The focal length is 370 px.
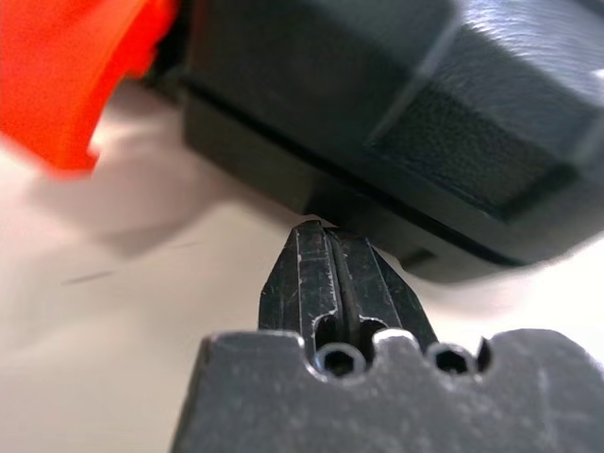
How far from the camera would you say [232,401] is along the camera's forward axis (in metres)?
0.044

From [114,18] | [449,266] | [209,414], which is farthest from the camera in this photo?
[449,266]

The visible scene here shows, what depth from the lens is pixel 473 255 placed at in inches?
3.02

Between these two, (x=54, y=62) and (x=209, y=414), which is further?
(x=54, y=62)

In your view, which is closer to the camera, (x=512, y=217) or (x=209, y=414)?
(x=209, y=414)

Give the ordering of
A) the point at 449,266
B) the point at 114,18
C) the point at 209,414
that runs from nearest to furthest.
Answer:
1. the point at 209,414
2. the point at 114,18
3. the point at 449,266

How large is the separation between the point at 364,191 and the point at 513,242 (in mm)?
31

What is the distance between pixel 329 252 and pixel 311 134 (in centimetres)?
2.3

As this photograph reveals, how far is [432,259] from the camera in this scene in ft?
0.277

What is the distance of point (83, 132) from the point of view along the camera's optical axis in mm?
69

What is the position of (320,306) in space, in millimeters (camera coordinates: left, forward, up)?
(-4, 61, -13)

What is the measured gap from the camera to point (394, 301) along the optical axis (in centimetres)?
6.4

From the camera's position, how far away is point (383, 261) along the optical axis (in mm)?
71

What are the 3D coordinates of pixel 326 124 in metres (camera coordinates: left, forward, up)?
(-0.006, 0.068, 0.019)

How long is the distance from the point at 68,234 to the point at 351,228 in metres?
0.074

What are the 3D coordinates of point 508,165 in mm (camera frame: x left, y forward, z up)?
(-36, 63, 10)

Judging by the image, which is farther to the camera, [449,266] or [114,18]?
[449,266]

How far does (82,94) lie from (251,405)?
6.0 cm

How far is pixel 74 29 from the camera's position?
0.065 metres

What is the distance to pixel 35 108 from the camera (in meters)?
0.067

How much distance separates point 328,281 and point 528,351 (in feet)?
0.103

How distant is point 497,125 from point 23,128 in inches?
3.28

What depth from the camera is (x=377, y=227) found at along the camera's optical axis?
0.272ft
